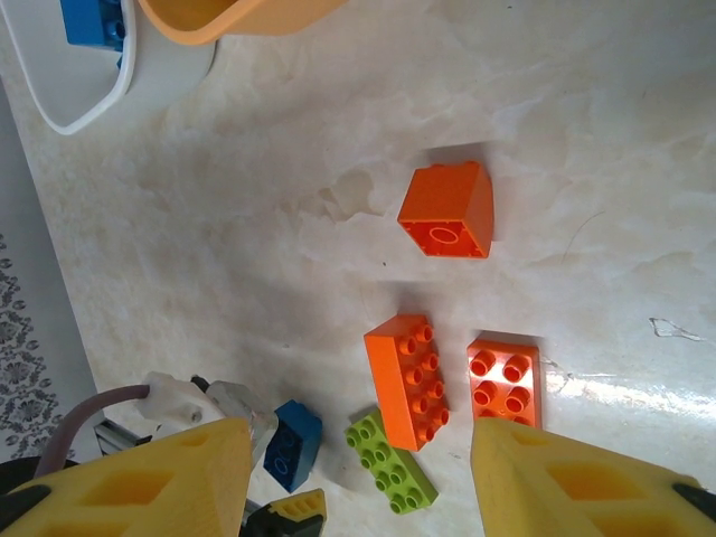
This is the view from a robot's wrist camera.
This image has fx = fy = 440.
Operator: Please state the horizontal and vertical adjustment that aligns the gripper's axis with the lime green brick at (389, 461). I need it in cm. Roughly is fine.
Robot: 2 centimeters to the right and 15 centimeters down
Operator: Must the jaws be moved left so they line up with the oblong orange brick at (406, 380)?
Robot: no
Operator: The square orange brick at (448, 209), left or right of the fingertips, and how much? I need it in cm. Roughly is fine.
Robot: 4 centimeters to the right
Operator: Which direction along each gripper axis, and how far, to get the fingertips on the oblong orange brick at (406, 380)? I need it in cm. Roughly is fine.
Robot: 2 centimeters to the right, 7 centimeters down and 11 centimeters forward
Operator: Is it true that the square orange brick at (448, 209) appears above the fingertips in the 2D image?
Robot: yes
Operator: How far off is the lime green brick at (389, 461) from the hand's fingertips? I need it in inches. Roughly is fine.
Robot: ~8 inches
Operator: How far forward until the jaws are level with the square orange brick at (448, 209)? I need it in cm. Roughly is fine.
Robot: ~11 centimeters
